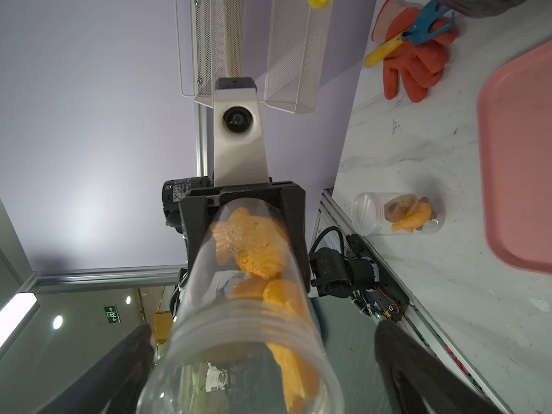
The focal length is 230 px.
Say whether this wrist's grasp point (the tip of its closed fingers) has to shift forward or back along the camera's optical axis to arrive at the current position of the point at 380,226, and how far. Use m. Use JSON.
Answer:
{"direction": "forward", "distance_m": 0.264}

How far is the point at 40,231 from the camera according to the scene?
0.648 metres

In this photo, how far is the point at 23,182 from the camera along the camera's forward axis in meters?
0.577

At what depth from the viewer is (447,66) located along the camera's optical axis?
0.366 meters

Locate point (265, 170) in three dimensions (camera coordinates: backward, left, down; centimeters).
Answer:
(-19.8, 0.9, -2.9)

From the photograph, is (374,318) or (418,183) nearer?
(418,183)

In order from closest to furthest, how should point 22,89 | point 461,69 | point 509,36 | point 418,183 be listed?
1. point 509,36
2. point 461,69
3. point 418,183
4. point 22,89

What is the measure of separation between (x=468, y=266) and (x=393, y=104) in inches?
11.87

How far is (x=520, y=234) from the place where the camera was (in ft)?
0.934

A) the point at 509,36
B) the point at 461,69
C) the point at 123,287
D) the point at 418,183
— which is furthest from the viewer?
the point at 123,287

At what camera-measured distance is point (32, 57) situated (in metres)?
0.464

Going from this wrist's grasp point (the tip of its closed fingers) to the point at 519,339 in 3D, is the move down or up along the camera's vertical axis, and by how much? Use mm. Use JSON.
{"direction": "down", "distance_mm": 95}

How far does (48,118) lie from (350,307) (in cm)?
88.3

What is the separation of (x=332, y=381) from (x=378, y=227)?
0.317m

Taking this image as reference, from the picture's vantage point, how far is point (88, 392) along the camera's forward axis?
6.1 centimetres

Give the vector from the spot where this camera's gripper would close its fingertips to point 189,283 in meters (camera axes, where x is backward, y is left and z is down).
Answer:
(-0.014, 0.037, -0.015)

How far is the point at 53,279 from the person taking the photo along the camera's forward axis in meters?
0.707

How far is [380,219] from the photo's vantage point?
0.358 meters

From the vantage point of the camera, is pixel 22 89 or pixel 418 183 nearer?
pixel 418 183

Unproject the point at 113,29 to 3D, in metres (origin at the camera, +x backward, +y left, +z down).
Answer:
(-0.470, 0.351, -0.357)

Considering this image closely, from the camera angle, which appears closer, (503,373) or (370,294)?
(503,373)

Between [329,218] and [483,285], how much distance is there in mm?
446

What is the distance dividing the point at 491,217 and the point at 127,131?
728mm

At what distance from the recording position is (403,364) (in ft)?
0.266

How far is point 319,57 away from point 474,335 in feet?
1.630

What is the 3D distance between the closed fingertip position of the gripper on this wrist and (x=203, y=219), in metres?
0.098

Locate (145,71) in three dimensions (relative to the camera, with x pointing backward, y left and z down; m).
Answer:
(-0.518, 0.306, -0.295)
